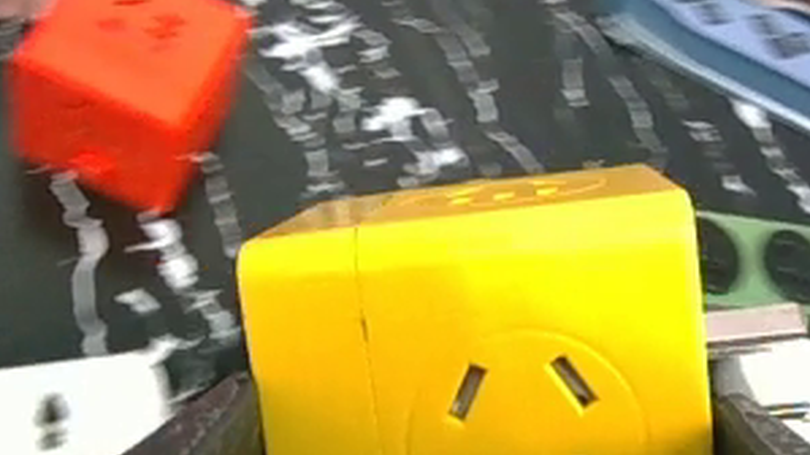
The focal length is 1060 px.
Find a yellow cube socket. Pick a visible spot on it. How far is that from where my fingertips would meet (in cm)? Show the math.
Where the fingertips would meet: at (502, 418), depth ~ 14.9 cm
Yellow cube socket: at (478, 353), depth ~ 13.2 cm
Forward = object depth - fingertip depth = 13.2 - 14.9 = -1.7 cm
Right of the fingertips ~ -0.3 cm
Down from the fingertips ~ -1.0 cm
Distance = sqrt(forward**2 + right**2 + down**2) = sqrt((-1.7)**2 + (-0.3)**2 + (-1.0)**2) = 2.0 cm
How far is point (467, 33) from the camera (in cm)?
49.6
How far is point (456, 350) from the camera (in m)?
0.132
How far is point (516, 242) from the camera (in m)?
0.131
